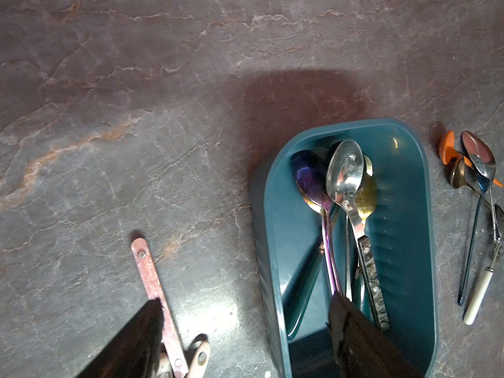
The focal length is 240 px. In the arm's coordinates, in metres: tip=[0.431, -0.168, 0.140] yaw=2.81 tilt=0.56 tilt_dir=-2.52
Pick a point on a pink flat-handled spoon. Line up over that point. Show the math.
Pink flat-handled spoon: pixel (151, 280)
Going straight down, the gripper lands at: (199, 233)
Gap right in the picture ≈ -0.040 m
Gap up in the picture ≈ -0.029 m
Picture right, in the arm's axes = (cos(yaw), sin(yaw)) = (cos(2.81), sin(2.81)) = (-0.946, 0.326)
Picture up, in the arm's axes = (-sin(yaw), cos(yaw)) = (-0.326, -0.946)
Move = gap right × picture right + gap up × picture up = -0.040 × (-0.946, 0.326) + (-0.029) × (-0.326, -0.946) = (0.047, 0.014) m
Goal = tip + move = (0.431, -0.168) + (0.047, 0.014) = (0.478, -0.154) m
Length of the move = √(0.047² + 0.014²) = 0.049 m
Lined up before the move (within 0.02 m)? 0.049 ≥ 0.02, so no
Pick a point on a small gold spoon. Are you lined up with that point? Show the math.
Small gold spoon: pixel (367, 196)
Going straight down, the gripper lands at: (199, 233)
Gap right in the picture ≈ 0.171 m
Gap up in the picture ≈ 0.027 m
Picture right, in the arm's axes = (cos(yaw), sin(yaw)) = (cos(2.81), sin(2.81)) = (-0.946, 0.326)
Picture up, in the arm's axes = (-sin(yaw), cos(yaw)) = (-0.326, -0.946)
Move = gap right × picture right + gap up × picture up = 0.171 × (-0.946, 0.326) + 0.027 × (-0.326, -0.946) = (-0.171, 0.030) m
Goal = tip + move = (0.431, -0.168) + (-0.171, 0.030) = (0.260, -0.138) m
Length of the move = √((-0.171)² + 0.030²) = 0.174 m
Lined up (within 0.02 m)? 0.174 ≥ 0.02, so no
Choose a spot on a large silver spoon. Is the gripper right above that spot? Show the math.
Large silver spoon: pixel (346, 174)
Going straight down, the gripper lands at: (199, 233)
Gap right in the picture ≈ 0.128 m
Gap up in the picture ≈ 0.049 m
Picture right, in the arm's axes = (cos(yaw), sin(yaw)) = (cos(2.81), sin(2.81)) = (-0.946, 0.326)
Picture up, in the arm's axes = (-sin(yaw), cos(yaw)) = (-0.326, -0.946)
Move = gap right × picture right + gap up × picture up = 0.128 × (-0.946, 0.326) + 0.049 × (-0.326, -0.946) = (-0.137, -0.005) m
Goal = tip + move = (0.431, -0.168) + (-0.137, -0.005) = (0.294, -0.173) m
Length of the move = √((-0.137)² + (-0.005)²) = 0.137 m
Lined up (within 0.02 m)? 0.137 ≥ 0.02, so no
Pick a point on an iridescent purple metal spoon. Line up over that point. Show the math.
Iridescent purple metal spoon: pixel (309, 178)
Going straight down, the gripper lands at: (199, 233)
Gap right in the picture ≈ 0.105 m
Gap up in the picture ≈ 0.046 m
Picture right, in the arm's axes = (cos(yaw), sin(yaw)) = (cos(2.81), sin(2.81)) = (-0.946, 0.326)
Picture up, in the arm's axes = (-sin(yaw), cos(yaw)) = (-0.326, -0.946)
Move = gap right × picture right + gap up × picture up = 0.105 × (-0.946, 0.326) + 0.046 × (-0.326, -0.946) = (-0.114, -0.009) m
Goal = tip + move = (0.431, -0.168) + (-0.114, -0.009) = (0.317, -0.177) m
Length of the move = √((-0.114)² + (-0.009)²) = 0.114 m
Lined up before the move (within 0.02 m)? 0.114 ≥ 0.02, so no
